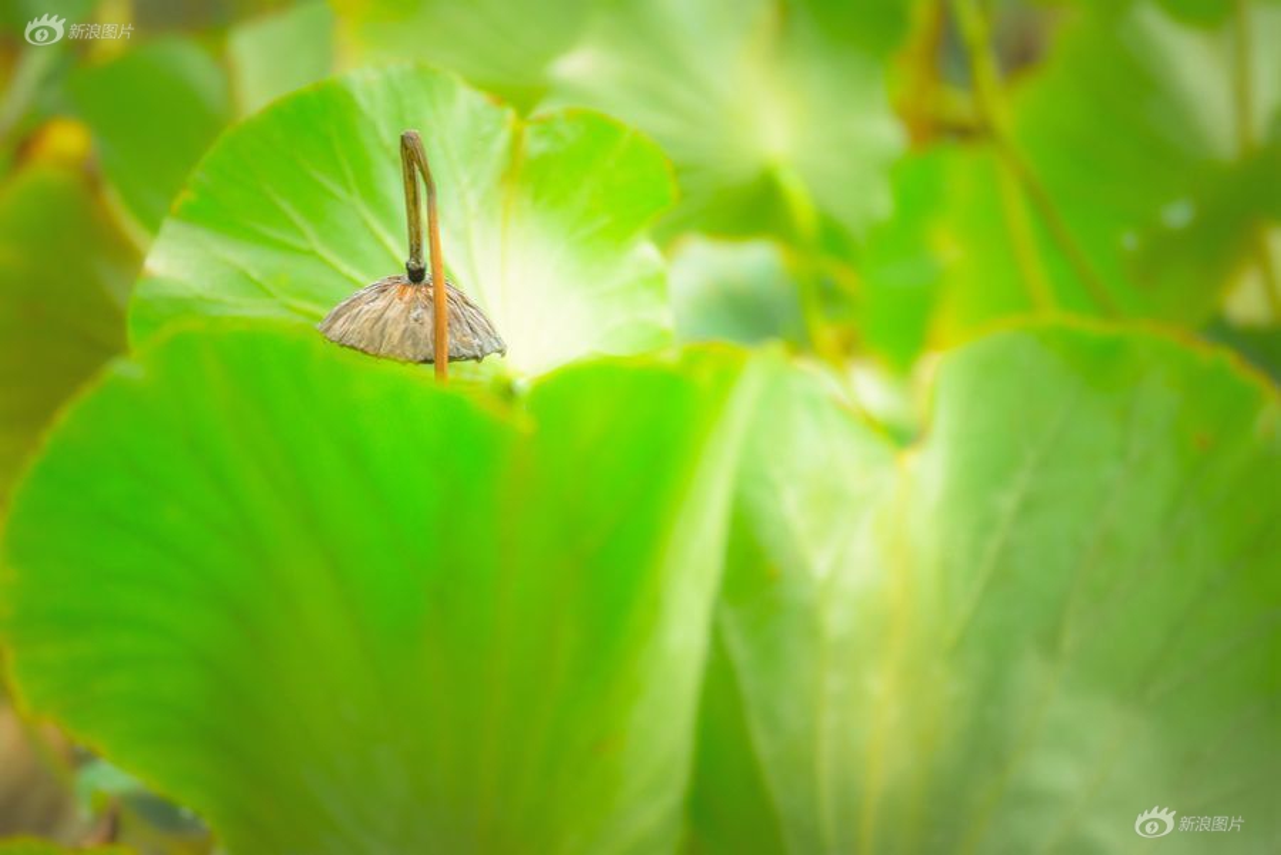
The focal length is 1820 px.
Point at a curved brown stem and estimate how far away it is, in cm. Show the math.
Location: (414, 242)
Endpoints: (409, 131), (446, 379)
Size in pixels = √((446 - 409)² + (379 - 131)²) = 251 px
Physical size ≈ 12.6 cm
Depth = focal length · physical size / size in pixels = 1820 · 12.6 / 251 = 91.4 cm
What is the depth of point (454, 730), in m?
0.944
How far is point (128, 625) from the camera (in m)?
0.912
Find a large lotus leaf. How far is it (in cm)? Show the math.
Location: (349, 216)
Endpoints: (178, 208), (648, 221)
Size in pixels = √((648 - 178)² + (221 - 208)²) = 470 px
Physical size ≈ 25.9 cm
Depth = focal length · physical size / size in pixels = 1820 · 25.9 / 470 = 100.3 cm
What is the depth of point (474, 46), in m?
1.462
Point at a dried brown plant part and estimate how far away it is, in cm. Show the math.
Location: (416, 293)
Endpoints: (410, 131), (419, 362)
Size in pixels = √((419 - 410)² + (362 - 131)²) = 231 px
Physical size ≈ 11.9 cm
Depth = focal length · physical size / size in pixels = 1820 · 11.9 / 231 = 93.8 cm
